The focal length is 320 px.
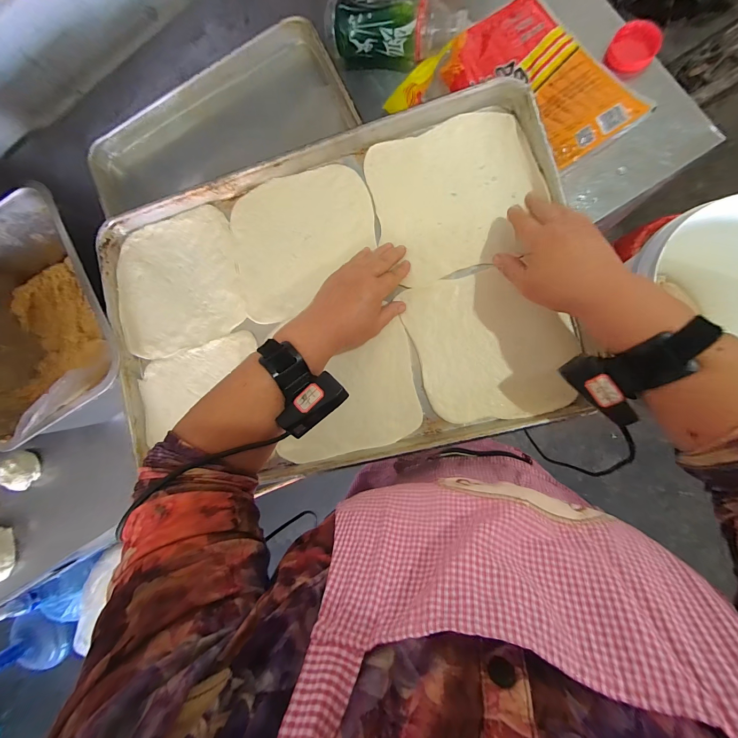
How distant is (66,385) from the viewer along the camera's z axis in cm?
40.5

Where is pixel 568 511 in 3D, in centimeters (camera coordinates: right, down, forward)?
(15.5, 11.1, 24.9)

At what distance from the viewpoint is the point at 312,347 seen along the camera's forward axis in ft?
1.08

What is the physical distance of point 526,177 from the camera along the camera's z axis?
381 millimetres

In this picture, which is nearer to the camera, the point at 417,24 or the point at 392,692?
the point at 392,692

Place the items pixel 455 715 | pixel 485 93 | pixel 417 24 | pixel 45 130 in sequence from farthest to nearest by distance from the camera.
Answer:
pixel 45 130 > pixel 417 24 > pixel 485 93 > pixel 455 715

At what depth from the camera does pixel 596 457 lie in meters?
1.18

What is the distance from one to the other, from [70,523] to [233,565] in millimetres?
741

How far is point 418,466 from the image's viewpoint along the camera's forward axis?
430 mm

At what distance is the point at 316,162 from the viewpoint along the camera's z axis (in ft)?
1.39

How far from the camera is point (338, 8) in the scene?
1.623 ft

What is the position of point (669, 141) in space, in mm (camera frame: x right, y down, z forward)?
(444, -335, 473)

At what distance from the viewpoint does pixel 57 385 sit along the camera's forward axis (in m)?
0.39

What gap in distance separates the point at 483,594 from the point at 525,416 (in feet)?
0.76

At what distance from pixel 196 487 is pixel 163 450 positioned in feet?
0.16

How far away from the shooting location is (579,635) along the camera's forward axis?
0.574 feet

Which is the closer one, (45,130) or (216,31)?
(216,31)

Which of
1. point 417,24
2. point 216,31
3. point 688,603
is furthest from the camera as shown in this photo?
point 216,31

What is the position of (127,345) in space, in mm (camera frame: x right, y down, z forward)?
(-346, -34, 458)

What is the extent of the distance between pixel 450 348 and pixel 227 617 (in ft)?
1.06

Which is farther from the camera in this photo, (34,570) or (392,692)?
(34,570)

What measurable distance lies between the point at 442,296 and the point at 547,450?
1174mm

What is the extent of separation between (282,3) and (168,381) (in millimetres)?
723
